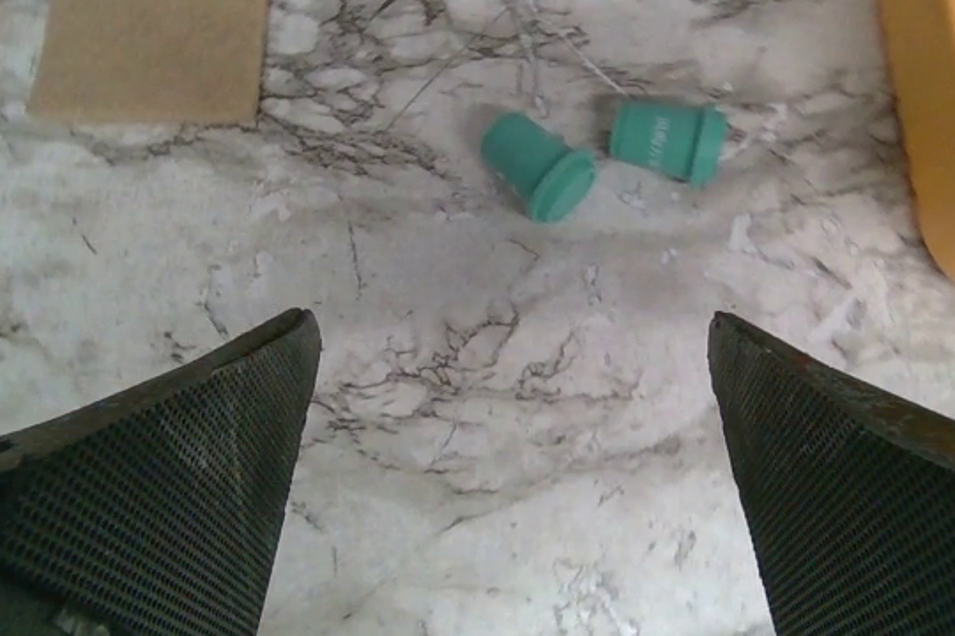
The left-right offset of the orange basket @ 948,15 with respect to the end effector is 162 mm to the right.
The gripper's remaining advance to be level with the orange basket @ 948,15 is 139 mm.
